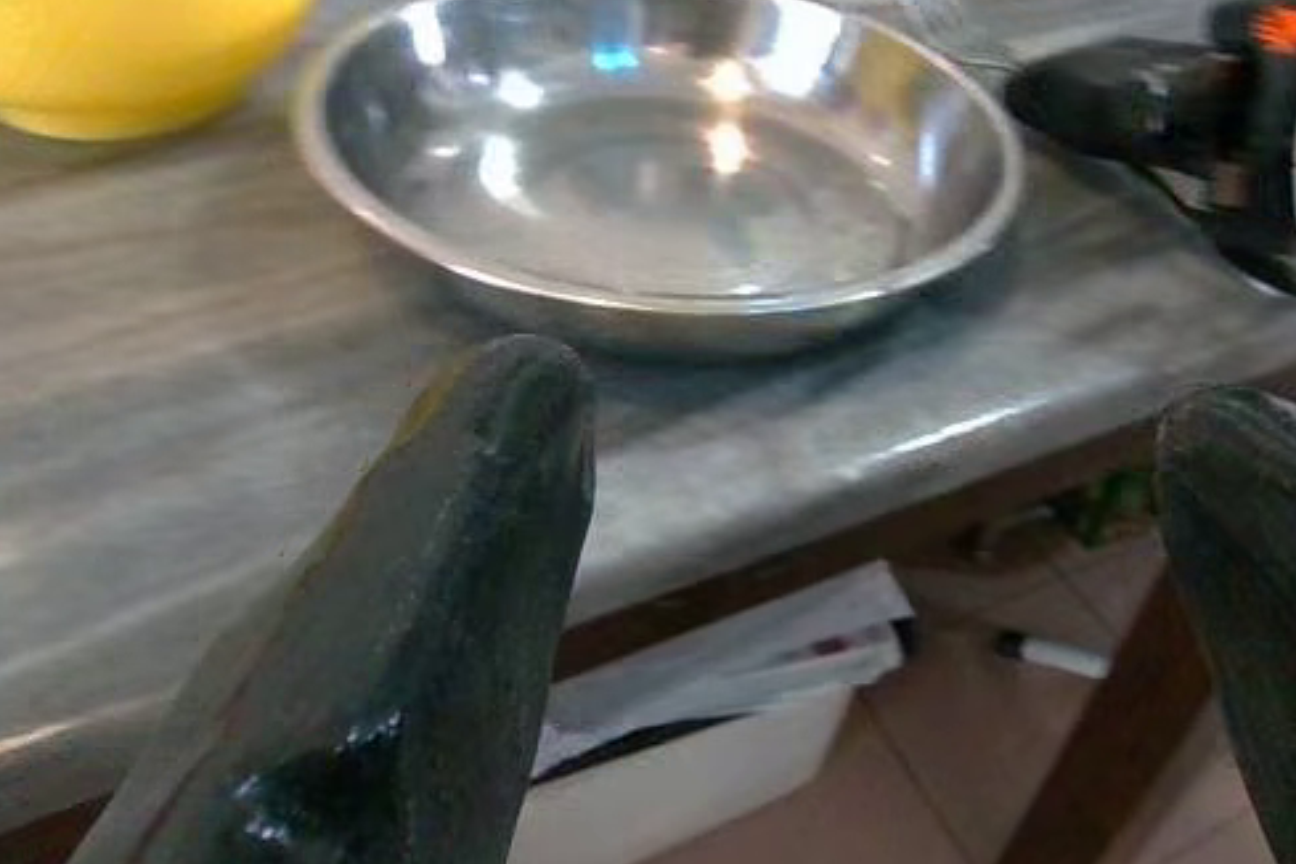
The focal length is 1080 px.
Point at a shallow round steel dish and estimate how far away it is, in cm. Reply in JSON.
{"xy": [663, 155], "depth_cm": 28.4}
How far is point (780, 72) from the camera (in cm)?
30.0
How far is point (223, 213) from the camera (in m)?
0.244
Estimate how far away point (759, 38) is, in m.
0.301
